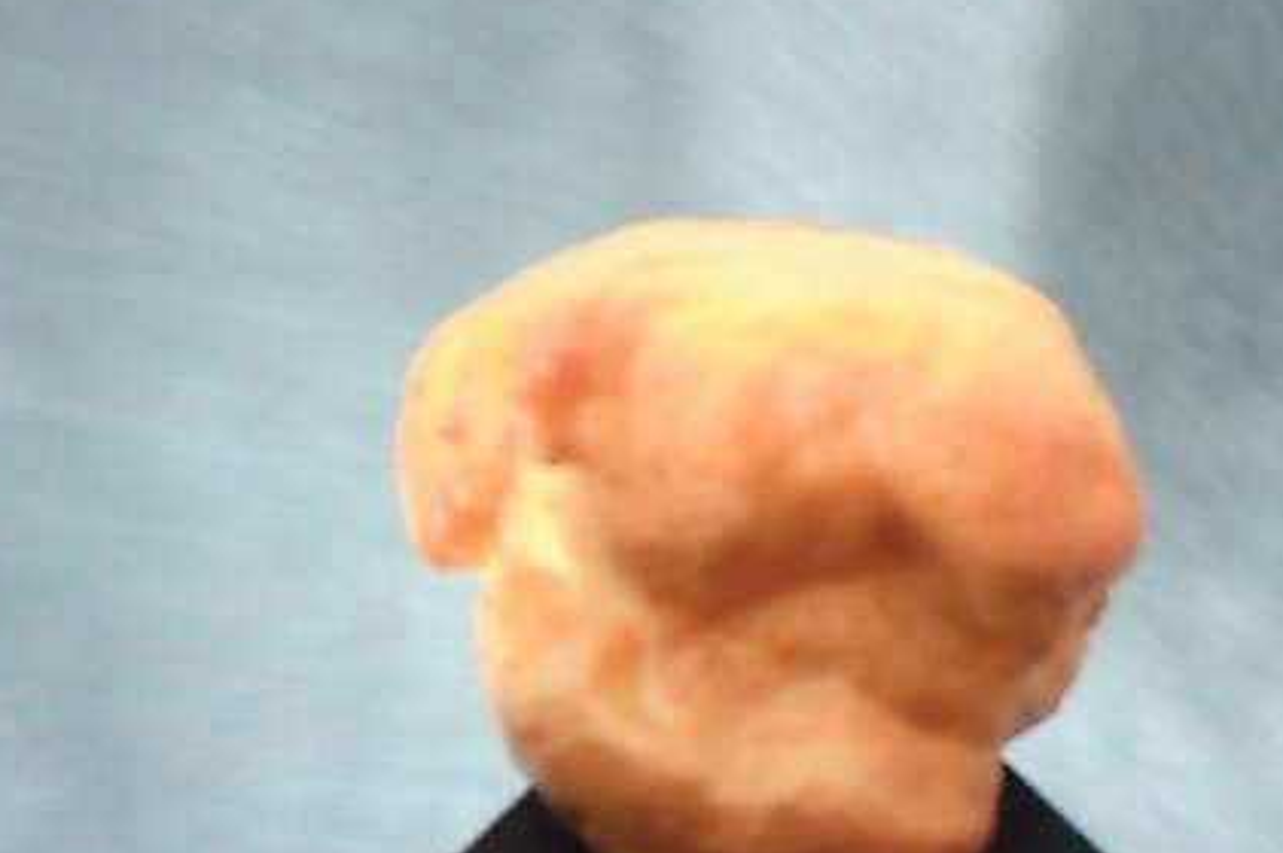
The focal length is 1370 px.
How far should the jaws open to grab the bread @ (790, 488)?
about 45 millimeters
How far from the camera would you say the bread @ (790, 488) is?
about 76 millimeters
